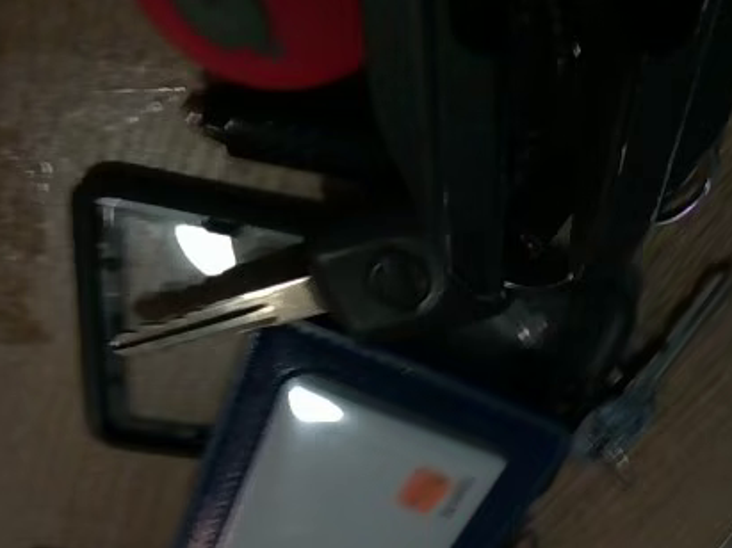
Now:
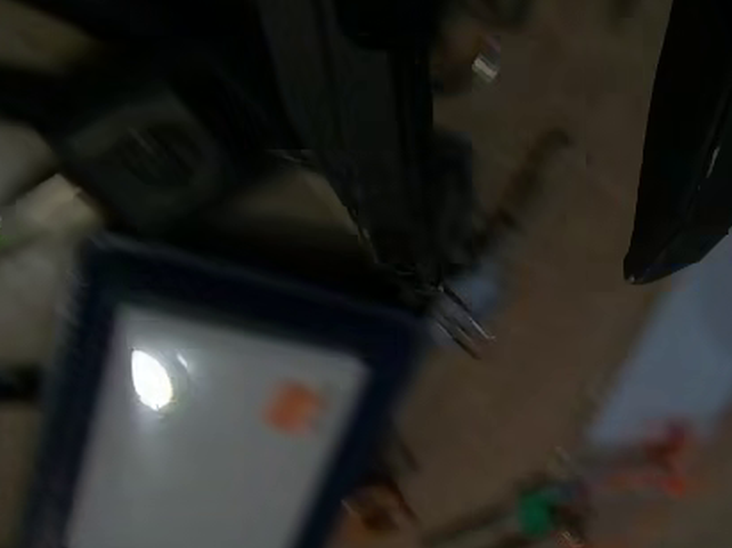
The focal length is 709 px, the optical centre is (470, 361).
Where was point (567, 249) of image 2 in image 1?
out of view
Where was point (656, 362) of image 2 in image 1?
out of view
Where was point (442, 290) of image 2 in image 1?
[593, 398]
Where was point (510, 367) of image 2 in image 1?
[655, 479]
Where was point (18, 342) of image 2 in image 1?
[199, 394]
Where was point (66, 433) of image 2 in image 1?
[224, 480]
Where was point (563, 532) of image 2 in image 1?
out of view
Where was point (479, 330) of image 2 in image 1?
[627, 439]
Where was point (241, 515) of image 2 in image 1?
out of view
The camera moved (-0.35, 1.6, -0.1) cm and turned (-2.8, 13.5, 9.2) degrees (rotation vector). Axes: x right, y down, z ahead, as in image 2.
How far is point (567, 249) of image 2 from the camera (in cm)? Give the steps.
Match in image 1: out of view, so can't triangulate
Estimated depth ≈ 18.1 cm
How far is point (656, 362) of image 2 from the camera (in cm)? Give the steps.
Match in image 1: out of view, so can't triangulate
Estimated depth ≈ 22.6 cm
